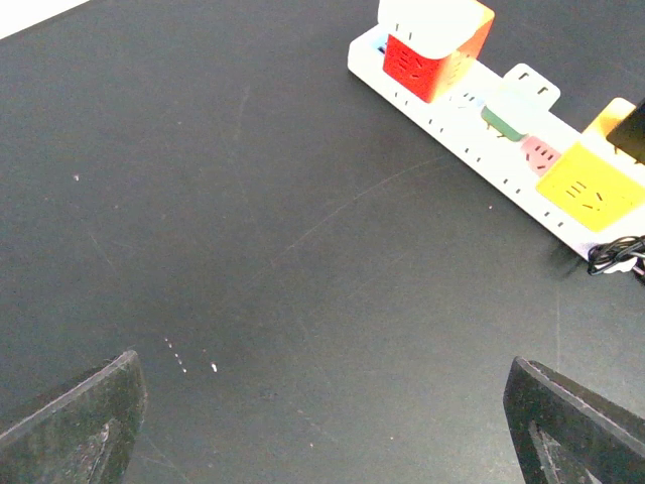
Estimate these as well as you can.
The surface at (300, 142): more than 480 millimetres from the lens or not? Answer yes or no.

no

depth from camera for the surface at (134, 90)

376 millimetres

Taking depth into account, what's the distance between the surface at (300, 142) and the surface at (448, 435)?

263 millimetres

